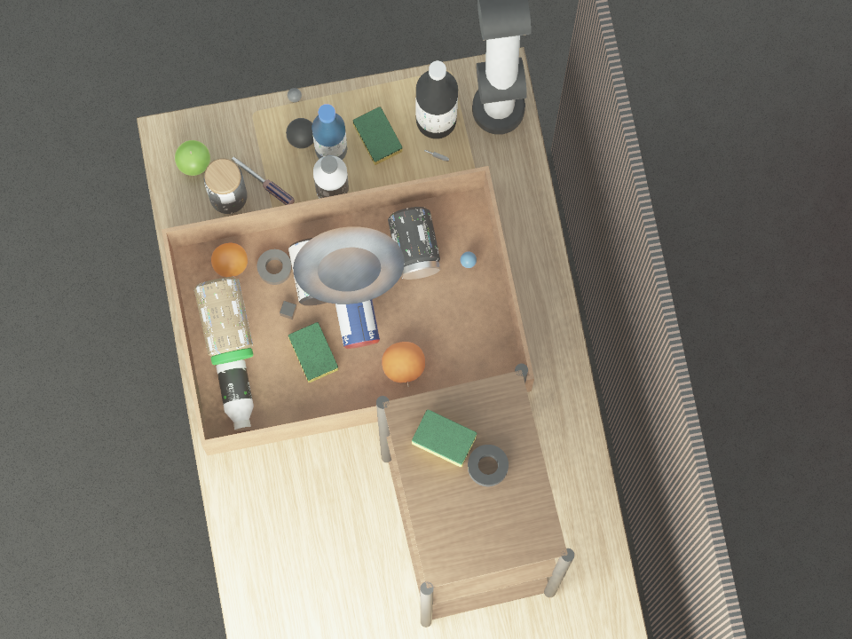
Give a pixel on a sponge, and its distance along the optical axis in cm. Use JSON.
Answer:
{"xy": [377, 136], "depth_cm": 459.2}

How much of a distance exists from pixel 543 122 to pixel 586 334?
482mm

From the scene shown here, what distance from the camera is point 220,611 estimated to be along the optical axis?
5.216 metres

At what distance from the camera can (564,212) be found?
5403mm

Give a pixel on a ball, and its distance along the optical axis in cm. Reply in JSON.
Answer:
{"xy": [300, 133], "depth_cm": 456.3}

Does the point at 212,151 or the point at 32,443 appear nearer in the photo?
the point at 212,151

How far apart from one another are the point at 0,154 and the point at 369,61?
32.86 inches

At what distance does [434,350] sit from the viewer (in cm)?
453.2

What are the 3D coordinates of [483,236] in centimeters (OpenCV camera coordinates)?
(10.6, -15.3, 457.8)

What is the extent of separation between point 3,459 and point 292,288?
1042 millimetres

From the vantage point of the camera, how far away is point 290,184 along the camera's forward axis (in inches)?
181.12

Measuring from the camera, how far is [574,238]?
5292mm

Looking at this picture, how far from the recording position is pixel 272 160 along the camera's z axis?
4.610 meters

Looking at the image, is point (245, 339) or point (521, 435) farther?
point (245, 339)

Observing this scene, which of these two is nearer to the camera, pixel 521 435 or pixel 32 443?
pixel 521 435

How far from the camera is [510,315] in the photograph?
178.97 inches

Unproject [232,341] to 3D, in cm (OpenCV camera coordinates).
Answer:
(-34.4, 3.9, 439.7)

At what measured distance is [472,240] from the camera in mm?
4576

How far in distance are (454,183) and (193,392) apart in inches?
24.14
